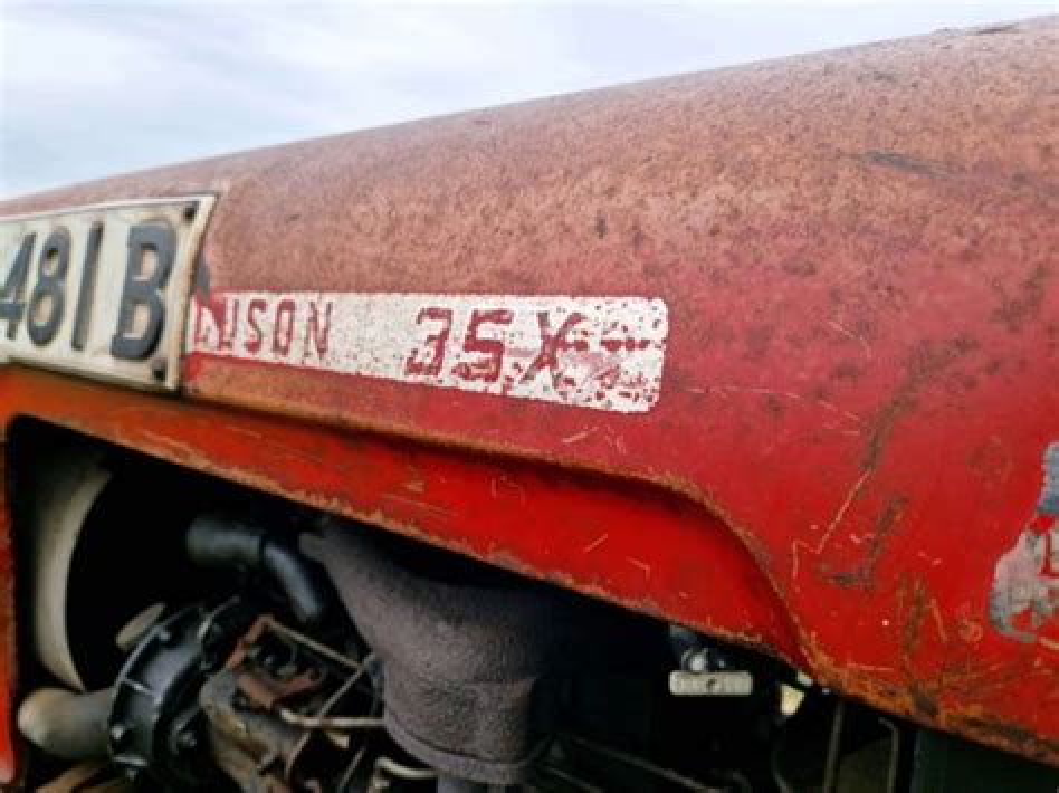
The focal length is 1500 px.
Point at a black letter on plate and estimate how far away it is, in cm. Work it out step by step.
Pixel: (144, 291)
Edges: (130, 358), (157, 224)
Apparent size = sqrt((157 - 130)**2 + (358 - 224)**2) = 137 px
Physical size ~ 8.1 cm
Depth = focal length * physical size / apparent size = 1500 * 8.1 / 137 = 88.7 cm
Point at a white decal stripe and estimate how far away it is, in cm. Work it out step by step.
Pixel: (454, 342)
Edges: (191, 325), (664, 356)
Apparent size = sqrt((664 - 191)**2 + (356 - 325)**2) = 474 px
Physical size ~ 22.4 cm
Depth = focal length * physical size / apparent size = 1500 * 22.4 / 474 = 70.9 cm
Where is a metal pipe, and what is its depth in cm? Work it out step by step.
Pixel: (262, 559)
Edges: (193, 523), (329, 602)
Apparent size = sqrt((329 - 193)**2 + (602 - 523)**2) = 157 px
Physical size ~ 10.4 cm
Depth = focal length * physical size / apparent size = 1500 * 10.4 / 157 = 99.4 cm
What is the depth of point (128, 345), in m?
0.893
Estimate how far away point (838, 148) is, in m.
0.644
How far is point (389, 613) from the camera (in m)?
0.817
